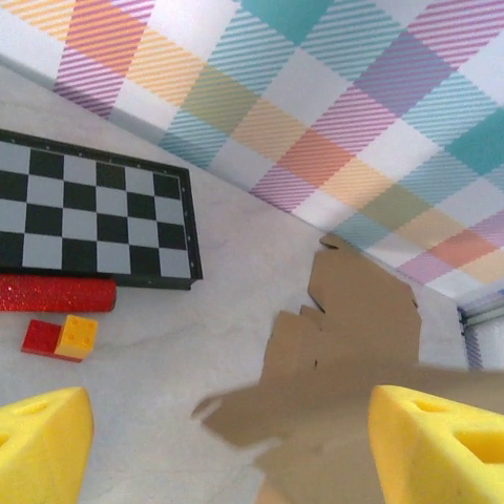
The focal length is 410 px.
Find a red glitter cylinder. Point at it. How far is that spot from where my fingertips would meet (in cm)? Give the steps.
Where the fingertips would meet: at (230, 409), depth ≈ 9.3 cm
Red glitter cylinder: at (17, 291), depth ≈ 42.6 cm
Ahead = object depth - fingertip depth = 42.6 - 9.3 = 33.3 cm
Right of the fingertips ≈ -21.9 cm
Down from the fingertips ≈ 0.4 cm
Straight-line distance = sqrt(ahead^2 + right^2 + down^2) = sqrt(33.3^2 + (-21.9)^2 + 0.4^2) = 39.9 cm
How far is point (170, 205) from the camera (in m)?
0.573
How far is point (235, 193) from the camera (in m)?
0.708
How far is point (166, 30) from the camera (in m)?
0.523
